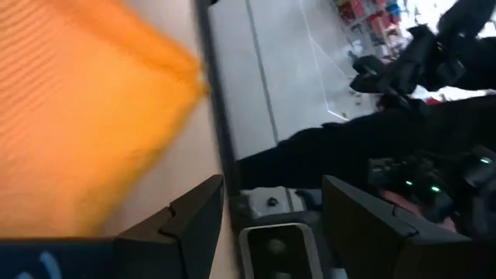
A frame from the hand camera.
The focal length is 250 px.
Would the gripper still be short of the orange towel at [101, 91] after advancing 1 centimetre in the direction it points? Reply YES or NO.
YES
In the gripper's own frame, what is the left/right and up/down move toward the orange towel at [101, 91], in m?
0.080 metres left / 0.038 metres up
